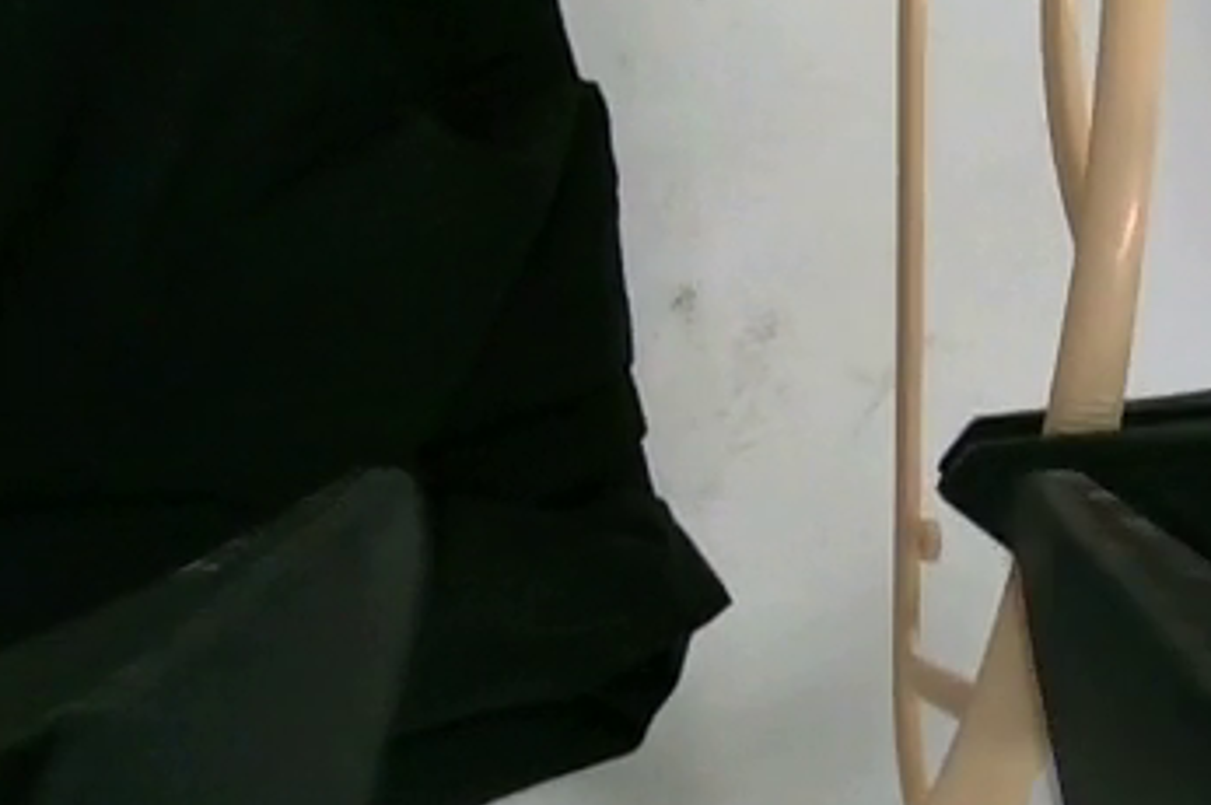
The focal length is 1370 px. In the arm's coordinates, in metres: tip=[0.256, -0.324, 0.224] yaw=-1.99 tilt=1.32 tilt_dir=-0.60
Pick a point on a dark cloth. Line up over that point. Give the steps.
Dark cloth: pixel (138, 176)
Spot straight below the gripper: (224, 704)
Gap right in the picture ≈ -0.048 m
Gap up in the picture ≈ 0.089 m
Picture right, in the arm's axes = (cos(yaw), sin(yaw)) = (cos(-1.99), sin(-1.99)) = (-0.407, -0.913)
Picture up, in the arm's axes = (-sin(yaw), cos(yaw)) = (0.913, -0.407)
Move = gap right × picture right + gap up × picture up = -0.048 × (-0.407, -0.913) + 0.089 × (0.913, -0.407) = (0.101, 0.008) m
Target = tip + move = (0.256, -0.324) + (0.101, 0.008) = (0.357, -0.316) m
Length of the move = √(0.101² + 0.008²) = 0.101 m
Already lined up (within 0.02 m)? 0.101 ≥ 0.02, so no
